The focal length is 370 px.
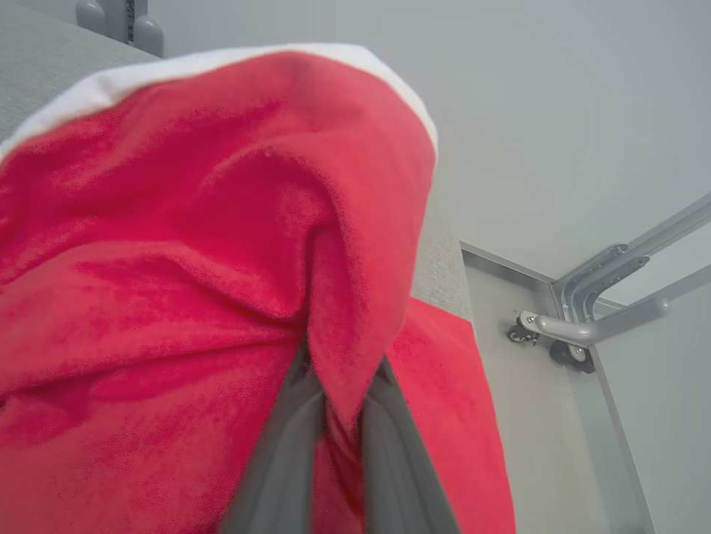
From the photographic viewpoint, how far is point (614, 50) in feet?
1.704

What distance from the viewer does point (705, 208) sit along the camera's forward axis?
674mm

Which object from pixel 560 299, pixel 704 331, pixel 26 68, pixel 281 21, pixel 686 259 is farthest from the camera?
pixel 560 299

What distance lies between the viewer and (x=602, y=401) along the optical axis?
774 mm

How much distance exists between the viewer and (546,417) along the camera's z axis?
0.697 metres

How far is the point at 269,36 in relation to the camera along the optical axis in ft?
1.698

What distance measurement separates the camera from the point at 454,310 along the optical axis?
0.276 meters

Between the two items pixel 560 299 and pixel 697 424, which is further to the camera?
pixel 560 299

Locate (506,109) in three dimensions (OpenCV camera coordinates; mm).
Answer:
(230, -241, 591)

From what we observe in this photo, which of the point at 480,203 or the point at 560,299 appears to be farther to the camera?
the point at 560,299

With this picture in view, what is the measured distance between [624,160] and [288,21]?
58.0cm

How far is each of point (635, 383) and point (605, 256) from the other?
0.280 m

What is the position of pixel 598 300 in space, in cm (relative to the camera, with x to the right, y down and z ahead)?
(59.2, 8.2, 91.2)

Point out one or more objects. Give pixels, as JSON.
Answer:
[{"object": "red garment", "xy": [158, 282]}]

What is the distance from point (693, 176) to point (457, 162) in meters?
0.411

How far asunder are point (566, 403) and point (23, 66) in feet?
3.011

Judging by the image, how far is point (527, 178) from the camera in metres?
0.683

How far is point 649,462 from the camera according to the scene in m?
0.584
